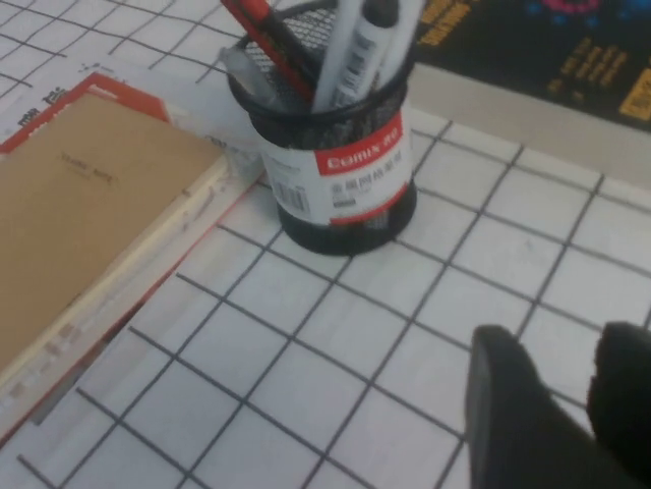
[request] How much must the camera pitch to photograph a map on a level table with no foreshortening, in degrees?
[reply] 39
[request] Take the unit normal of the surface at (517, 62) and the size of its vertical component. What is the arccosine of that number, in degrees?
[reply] 2
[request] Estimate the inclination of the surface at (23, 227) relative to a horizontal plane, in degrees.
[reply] 0
